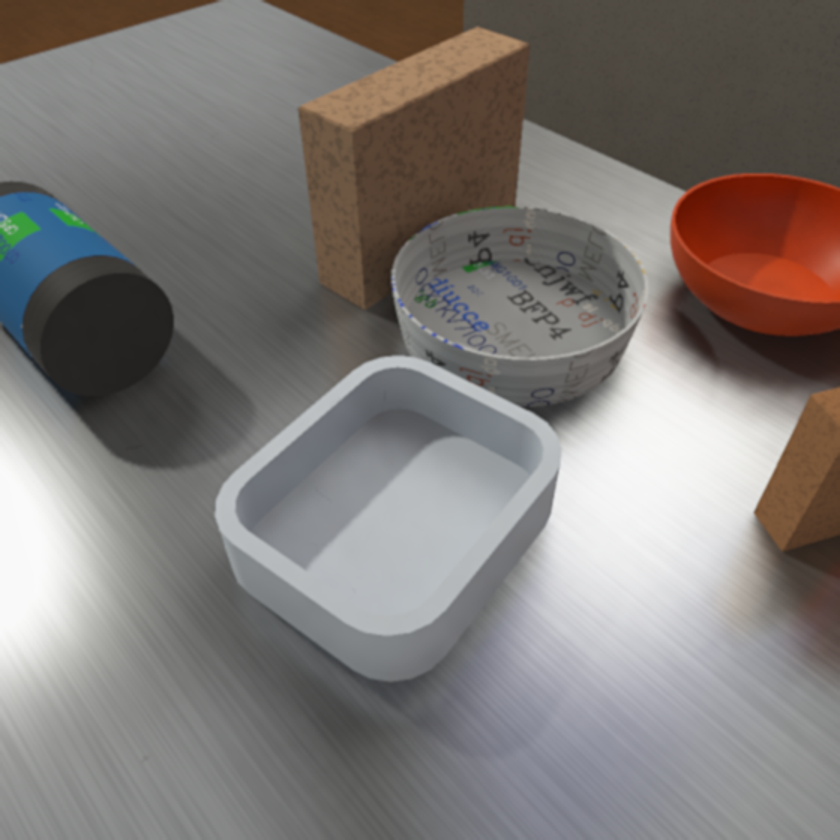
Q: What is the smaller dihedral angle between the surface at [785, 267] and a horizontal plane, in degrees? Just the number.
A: 1
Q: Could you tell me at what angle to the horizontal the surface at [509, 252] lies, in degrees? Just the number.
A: 78
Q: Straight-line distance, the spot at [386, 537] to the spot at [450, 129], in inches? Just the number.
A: 6.9
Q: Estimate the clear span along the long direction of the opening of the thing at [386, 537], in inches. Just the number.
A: 3.4
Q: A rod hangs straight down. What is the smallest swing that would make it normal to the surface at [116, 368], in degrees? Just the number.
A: 90
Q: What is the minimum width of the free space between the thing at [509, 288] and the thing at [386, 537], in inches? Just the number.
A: 0.5
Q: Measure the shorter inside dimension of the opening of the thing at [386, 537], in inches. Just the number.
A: 2.8
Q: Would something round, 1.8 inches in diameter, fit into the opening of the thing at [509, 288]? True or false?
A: True.
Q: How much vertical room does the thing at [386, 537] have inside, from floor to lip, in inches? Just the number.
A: 0.8
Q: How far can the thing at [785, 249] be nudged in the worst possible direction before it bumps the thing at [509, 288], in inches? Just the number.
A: 0.7
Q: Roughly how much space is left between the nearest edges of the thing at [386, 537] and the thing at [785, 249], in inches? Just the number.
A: 4.1
